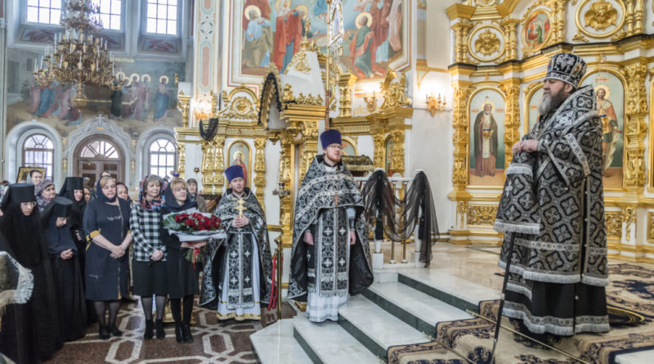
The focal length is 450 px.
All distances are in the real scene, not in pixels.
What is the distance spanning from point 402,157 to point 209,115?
7.08 m

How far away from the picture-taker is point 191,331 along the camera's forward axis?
18.2ft

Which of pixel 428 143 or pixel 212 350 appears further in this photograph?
pixel 428 143

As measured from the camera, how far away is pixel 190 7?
832 inches

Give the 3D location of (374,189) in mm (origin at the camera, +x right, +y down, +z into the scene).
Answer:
(636, 99, 6059)

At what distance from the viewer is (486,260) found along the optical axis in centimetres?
719

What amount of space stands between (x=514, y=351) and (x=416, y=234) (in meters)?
3.26

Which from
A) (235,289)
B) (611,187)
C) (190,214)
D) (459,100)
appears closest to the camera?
(190,214)

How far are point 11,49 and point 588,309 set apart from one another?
72.0 ft

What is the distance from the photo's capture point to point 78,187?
590 cm

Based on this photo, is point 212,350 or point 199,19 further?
point 199,19

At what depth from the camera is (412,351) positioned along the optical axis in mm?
3762

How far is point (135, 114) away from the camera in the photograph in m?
19.7

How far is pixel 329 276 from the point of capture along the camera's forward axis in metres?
5.00

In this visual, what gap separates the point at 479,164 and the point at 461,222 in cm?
136

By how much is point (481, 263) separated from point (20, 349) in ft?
19.0

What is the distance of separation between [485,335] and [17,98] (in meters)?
20.5

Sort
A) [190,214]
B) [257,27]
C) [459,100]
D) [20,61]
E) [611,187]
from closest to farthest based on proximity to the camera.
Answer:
[190,214]
[611,187]
[459,100]
[257,27]
[20,61]

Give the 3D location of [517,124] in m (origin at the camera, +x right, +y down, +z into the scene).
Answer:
(4.12, -1.24, 9.71)

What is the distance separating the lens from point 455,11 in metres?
10.1

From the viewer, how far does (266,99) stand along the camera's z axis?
6.98m

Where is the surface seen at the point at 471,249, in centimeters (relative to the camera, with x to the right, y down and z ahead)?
(286, 133, 887)
